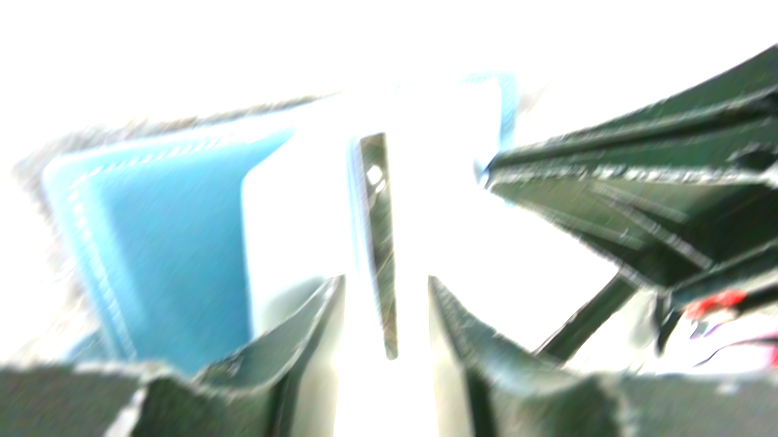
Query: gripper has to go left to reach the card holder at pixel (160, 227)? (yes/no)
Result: yes
